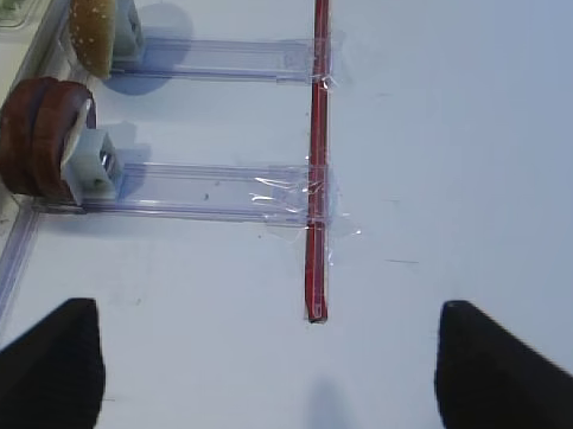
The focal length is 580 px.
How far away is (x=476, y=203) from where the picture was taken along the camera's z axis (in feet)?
1.122

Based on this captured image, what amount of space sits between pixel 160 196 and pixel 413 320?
0.522 ft

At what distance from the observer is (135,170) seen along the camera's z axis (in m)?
0.352

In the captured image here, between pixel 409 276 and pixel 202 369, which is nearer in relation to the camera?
pixel 202 369

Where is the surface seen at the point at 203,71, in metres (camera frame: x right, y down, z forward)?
(-0.058, -0.100, 0.399)

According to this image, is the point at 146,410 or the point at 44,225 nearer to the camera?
the point at 146,410

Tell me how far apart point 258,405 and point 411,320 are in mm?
88

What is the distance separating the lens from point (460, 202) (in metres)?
0.342

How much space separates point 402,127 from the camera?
0.373m

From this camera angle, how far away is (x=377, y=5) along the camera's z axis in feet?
1.441

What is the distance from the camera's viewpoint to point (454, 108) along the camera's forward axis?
38.2cm

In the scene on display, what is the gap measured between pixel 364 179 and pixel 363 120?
48 millimetres

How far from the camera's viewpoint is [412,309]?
12.04 inches

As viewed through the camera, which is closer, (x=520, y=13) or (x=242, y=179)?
(x=242, y=179)

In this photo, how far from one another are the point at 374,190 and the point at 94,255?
0.541 feet

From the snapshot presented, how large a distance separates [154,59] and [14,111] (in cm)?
13.5

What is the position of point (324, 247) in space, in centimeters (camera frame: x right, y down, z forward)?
(2.1, 1.8, 32.5)

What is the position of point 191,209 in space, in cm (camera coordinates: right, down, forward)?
(-5.6, -0.3, 33.7)

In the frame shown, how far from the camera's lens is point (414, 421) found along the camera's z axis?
0.277m

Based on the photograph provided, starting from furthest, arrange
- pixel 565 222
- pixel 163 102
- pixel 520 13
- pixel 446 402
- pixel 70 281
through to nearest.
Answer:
pixel 520 13 > pixel 163 102 > pixel 565 222 > pixel 70 281 > pixel 446 402

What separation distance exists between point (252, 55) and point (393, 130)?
0.117 meters

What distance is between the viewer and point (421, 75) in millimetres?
398

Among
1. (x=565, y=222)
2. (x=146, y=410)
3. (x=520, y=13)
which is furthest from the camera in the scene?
(x=520, y=13)
